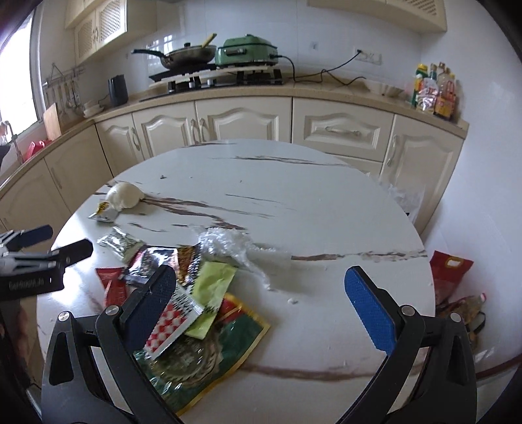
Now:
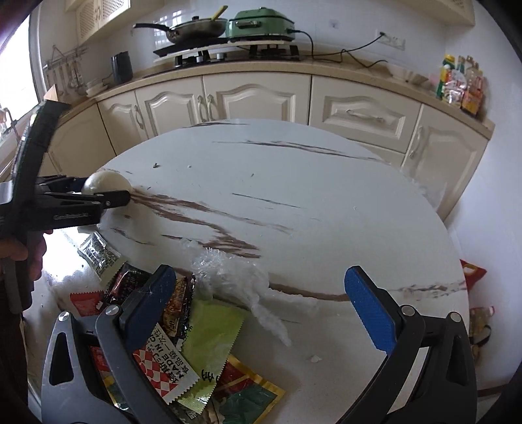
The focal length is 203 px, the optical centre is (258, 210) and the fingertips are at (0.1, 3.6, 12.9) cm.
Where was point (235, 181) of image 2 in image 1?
[227, 186]
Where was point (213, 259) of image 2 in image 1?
[214, 232]
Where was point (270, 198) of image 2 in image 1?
[255, 196]
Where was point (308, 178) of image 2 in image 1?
[284, 182]
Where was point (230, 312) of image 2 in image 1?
[226, 265]
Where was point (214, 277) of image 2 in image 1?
[216, 242]
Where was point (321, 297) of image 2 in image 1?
[296, 258]
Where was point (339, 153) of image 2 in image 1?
[311, 162]
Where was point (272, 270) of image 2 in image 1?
[257, 242]
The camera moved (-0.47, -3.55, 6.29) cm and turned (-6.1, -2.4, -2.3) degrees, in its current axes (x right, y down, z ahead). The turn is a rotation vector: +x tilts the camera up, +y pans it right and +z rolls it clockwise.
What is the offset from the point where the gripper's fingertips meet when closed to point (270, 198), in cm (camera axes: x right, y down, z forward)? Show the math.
Match in image 1: (255, 196)
Lens distortion: small
With the camera's turn undone = (255, 196) rotated by (6.1, 2.4, 2.3) degrees = (265, 174)
Parallax in y = 174 − 198 = -24 px
Pixels from centre = 174 − 210 = -36 px
Depth = (focal length × move down − pixels from centre × move ahead) / parallax = (203 × (-3.55) − (-36) × 6.29) / (-24) = (-720.65 − (-226.44)) / (-24) = -494.21 / (-24) = 20.6 cm
Right of the camera = (x − centre x) × depth / focal length = (270 − 258) × 20.6 / 203 = 1.2 cm
Down from the camera = (y − centre y) × depth / focal length = (198 − 210) × 20.6 / 203 = -1.2 cm
Offset = (right, down, depth) − fingertips = (1.2, -1.2, 20.6) − (0.1, 3.6, 12.9) = (1.1, -4.8, 7.7) cm
Is that point where the fingertips would close? no
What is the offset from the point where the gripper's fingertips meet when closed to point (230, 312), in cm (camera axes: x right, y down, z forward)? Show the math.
Match in image 1: (226, 265)
Lens distortion: too large to triangulate
Estimated depth ≈ 11.8 cm
Right of the camera ≈ -1.8 cm
Down from the camera ≈ 6.5 cm
Offset = (right, down, depth) − fingertips = (-1.8, 6.5, 11.8) − (0.1, 3.6, 12.9) = (-1.9, 2.9, -1.1) cm
Is that point where the fingertips would close? no
